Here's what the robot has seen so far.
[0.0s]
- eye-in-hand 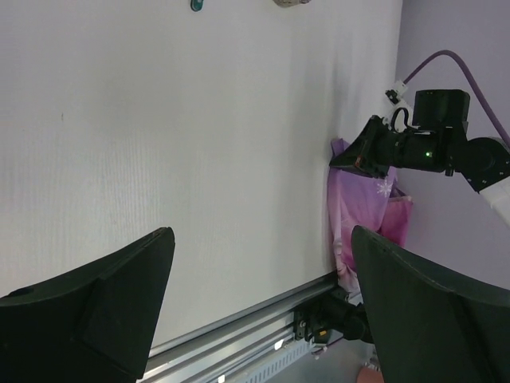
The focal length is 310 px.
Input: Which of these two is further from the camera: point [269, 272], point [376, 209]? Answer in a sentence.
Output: Point [376, 209] is more distant.
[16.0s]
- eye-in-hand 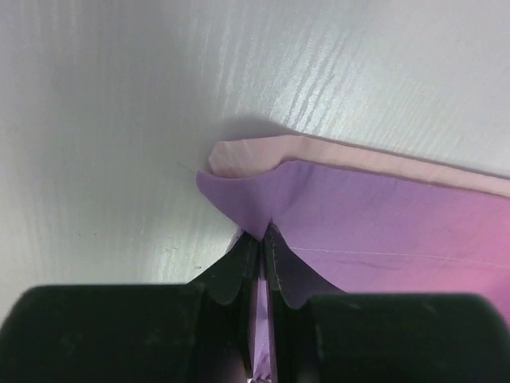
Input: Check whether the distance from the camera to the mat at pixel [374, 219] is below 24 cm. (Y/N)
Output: Y
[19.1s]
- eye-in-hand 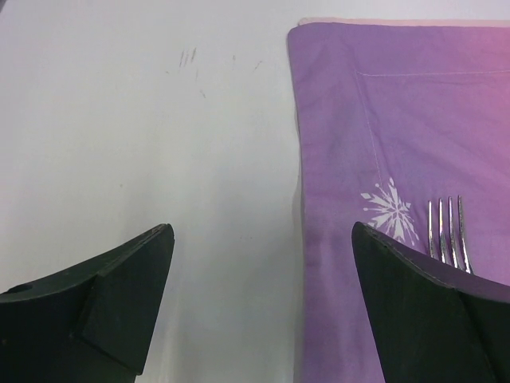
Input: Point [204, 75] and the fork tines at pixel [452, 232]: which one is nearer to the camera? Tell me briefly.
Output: Looks like the fork tines at pixel [452, 232].
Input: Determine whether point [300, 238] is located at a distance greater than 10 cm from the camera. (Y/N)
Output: Y
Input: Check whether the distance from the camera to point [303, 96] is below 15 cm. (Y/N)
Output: N
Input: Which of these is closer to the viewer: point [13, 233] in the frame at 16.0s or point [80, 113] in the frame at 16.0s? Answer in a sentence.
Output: Point [80, 113] in the frame at 16.0s is nearer.
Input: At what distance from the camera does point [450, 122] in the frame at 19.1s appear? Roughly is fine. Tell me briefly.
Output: Looks like 22 cm.
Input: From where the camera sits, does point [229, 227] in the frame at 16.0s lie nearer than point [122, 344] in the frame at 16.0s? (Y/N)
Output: N
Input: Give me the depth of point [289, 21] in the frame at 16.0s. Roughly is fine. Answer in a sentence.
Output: I'd estimate 10 cm.
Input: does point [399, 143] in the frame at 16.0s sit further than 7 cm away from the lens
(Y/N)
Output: Y
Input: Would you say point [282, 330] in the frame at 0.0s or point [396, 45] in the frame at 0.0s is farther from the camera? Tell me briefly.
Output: Farther: point [396, 45] in the frame at 0.0s
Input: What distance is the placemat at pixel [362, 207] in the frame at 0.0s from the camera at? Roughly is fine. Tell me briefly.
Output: Approximately 70 cm.
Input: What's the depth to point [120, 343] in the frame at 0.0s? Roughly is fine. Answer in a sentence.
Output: I'd estimate 9 cm.
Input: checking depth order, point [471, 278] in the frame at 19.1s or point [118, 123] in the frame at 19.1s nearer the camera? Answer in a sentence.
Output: The closer one is point [471, 278] in the frame at 19.1s.
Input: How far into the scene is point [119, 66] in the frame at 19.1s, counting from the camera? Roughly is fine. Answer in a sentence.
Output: Point [119, 66] in the frame at 19.1s sits about 24 cm away.
